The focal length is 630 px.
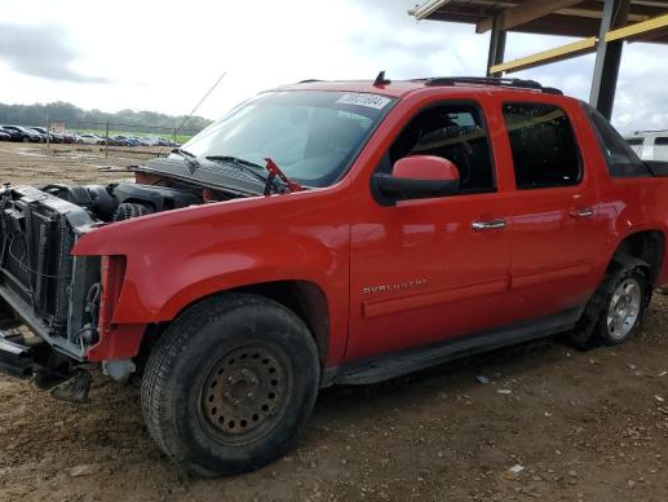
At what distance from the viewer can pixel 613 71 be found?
12.0 meters

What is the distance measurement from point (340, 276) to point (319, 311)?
209 millimetres

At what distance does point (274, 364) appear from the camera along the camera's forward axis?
118 inches

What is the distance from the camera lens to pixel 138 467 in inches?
118

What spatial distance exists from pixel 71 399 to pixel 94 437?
1.91 feet

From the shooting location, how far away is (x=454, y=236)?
356 centimetres

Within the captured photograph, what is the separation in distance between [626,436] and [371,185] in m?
2.09

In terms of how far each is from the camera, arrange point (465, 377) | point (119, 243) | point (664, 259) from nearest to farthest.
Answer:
point (119, 243)
point (465, 377)
point (664, 259)

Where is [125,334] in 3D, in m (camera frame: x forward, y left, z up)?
(2.64, 0.88, -0.35)

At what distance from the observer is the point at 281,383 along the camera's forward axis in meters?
3.06

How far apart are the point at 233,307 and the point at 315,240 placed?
515 mm

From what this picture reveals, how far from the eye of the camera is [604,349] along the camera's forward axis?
5137 millimetres

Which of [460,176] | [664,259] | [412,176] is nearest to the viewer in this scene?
[412,176]

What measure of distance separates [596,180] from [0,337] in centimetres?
384

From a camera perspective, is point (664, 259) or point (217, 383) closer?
point (217, 383)

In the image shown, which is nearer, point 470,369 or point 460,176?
point 460,176

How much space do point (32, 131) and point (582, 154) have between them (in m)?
56.0

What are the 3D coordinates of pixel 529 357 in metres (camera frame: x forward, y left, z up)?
(4.86, -1.47, -0.81)

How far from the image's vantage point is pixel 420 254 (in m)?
3.42

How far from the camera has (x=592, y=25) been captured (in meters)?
15.9

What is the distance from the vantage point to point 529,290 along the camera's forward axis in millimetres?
4153

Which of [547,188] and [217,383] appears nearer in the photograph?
[217,383]

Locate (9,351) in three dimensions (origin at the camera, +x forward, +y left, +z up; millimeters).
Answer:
(2655, 1391, -429)
